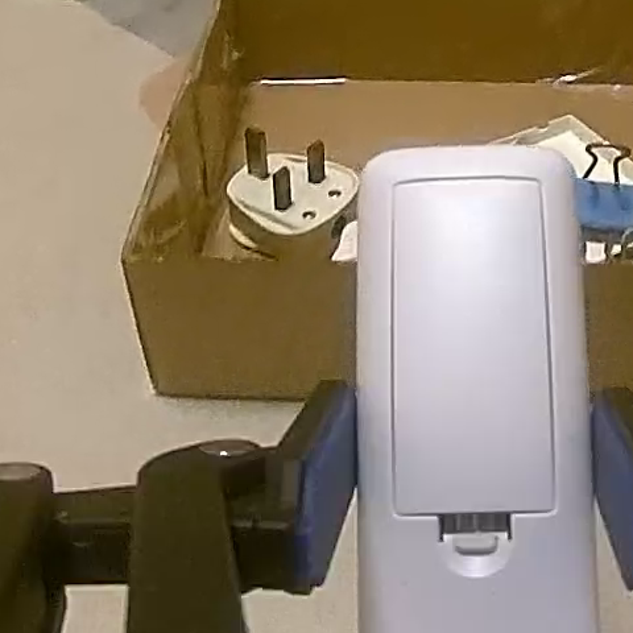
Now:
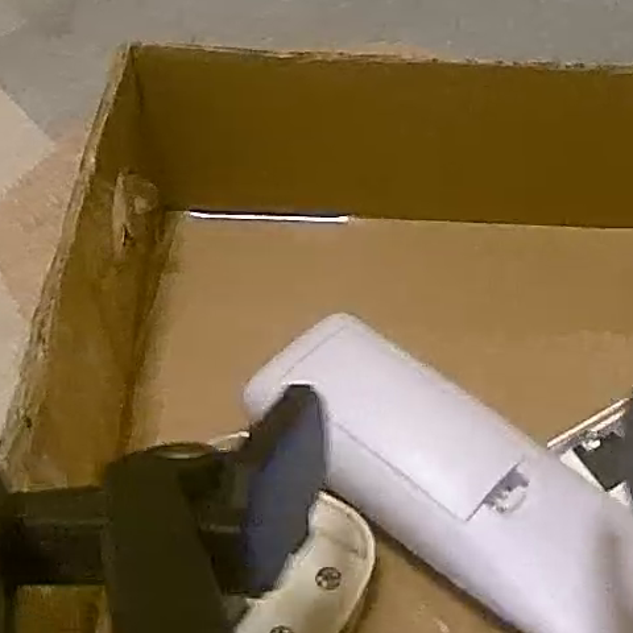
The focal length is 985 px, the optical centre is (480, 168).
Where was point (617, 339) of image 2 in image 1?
[504, 127]
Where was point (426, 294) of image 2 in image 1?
[395, 110]
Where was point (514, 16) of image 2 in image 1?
out of view
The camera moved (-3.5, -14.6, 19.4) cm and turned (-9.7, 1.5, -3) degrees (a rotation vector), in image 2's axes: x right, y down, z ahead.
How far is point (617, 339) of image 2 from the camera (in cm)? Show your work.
Match in image 1: (504, 127)
Lens distortion: small
Corrected for the turn = (504, 127) rotated by (9.7, -1.5, 3) degrees = (485, -42)
Shift in y = -42 - 339 = -381 px
Pixels from centre = -42 - 168 = -210 px
Depth = (focal length · move down - pixels from centre · move ahead) / shift = (985 · (-14.6) - (-210) · 19.4) / (-381) = (-14381 - (-4074)) / (-381) = -10307 / (-381) = 27.1 cm
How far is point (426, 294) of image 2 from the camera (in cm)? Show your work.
Match in image 1: (395, 110)
Lens distortion: small
Corrected for the turn = (395, 110) rotated by (9.7, -1.5, 3) degrees = (374, -66)
Shift in y = -66 - 294 = -360 px
Pixels from centre = -66 - 168 = -234 px
Depth = (focal length · move down - pixels from centre · move ahead) / shift = (985 · (-14.6) - (-234) · 19.4) / (-360) = (-14381 - (-4539.6)) / (-360) = -9841.4 / (-360) = 27.3 cm
